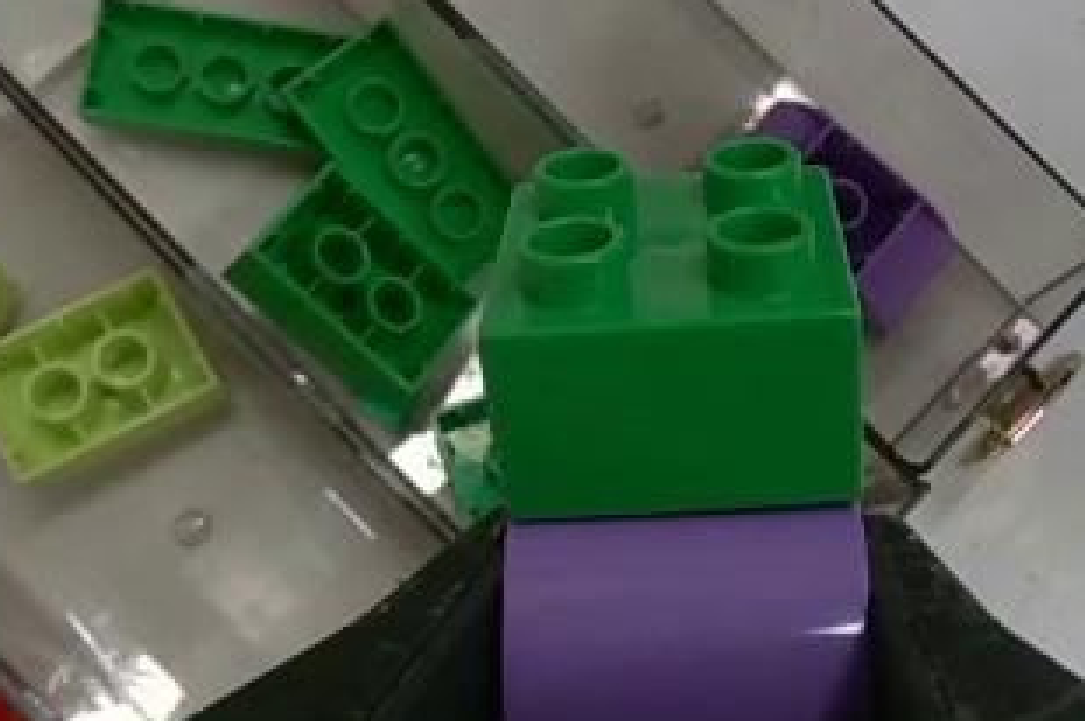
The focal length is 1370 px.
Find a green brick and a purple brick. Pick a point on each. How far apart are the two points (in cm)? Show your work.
Green brick: at (670, 341), depth ~ 11.5 cm
Purple brick: at (684, 652), depth ~ 11.6 cm
Difference across the image ~ 2.6 cm
Depth difference = 11.6 - 11.5 = 0.1 cm
Straight-line distance = sqrt(difference across the image**2 + depth difference**2) = sqrt(2.6**2 + 0.1**2) = 2.6 cm
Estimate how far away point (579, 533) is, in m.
0.12
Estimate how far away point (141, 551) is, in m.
0.32
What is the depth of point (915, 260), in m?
0.36
